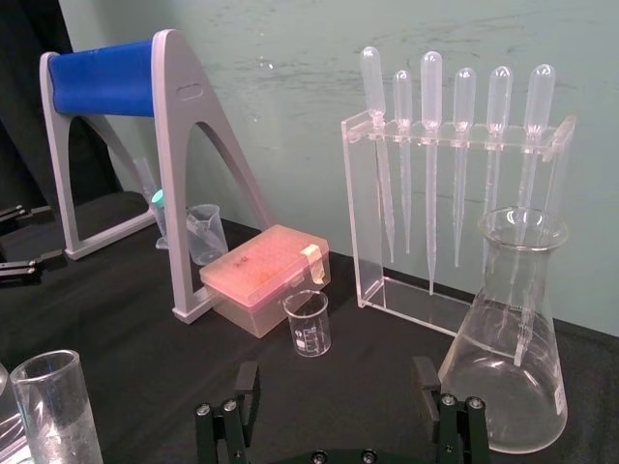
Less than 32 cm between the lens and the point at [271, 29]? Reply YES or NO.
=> NO
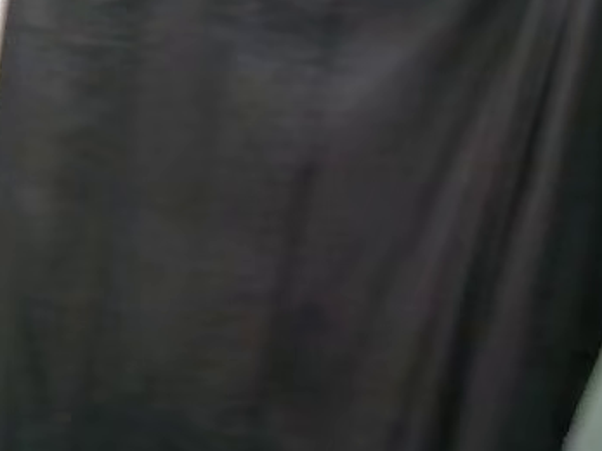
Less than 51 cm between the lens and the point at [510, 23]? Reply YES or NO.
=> NO
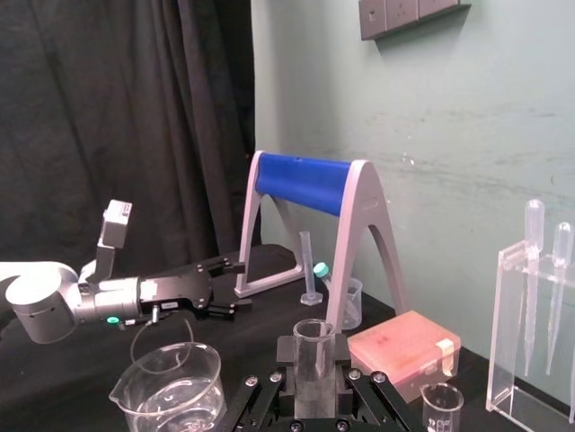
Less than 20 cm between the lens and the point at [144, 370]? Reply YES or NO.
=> NO
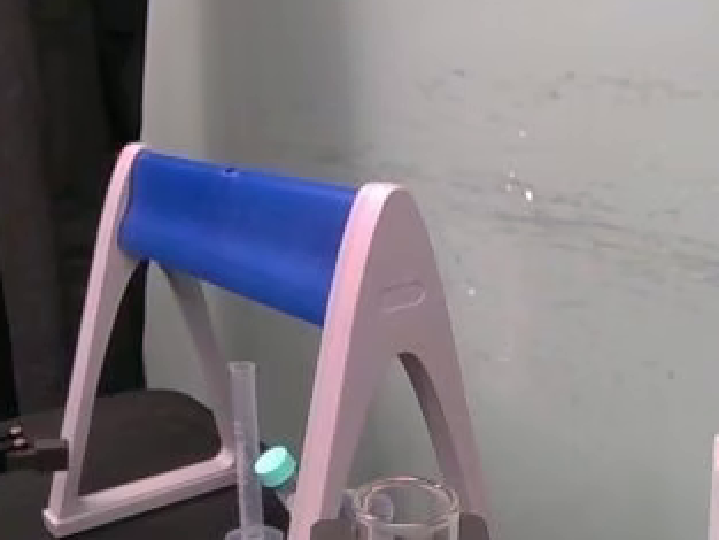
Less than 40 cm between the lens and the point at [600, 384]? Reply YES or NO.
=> NO
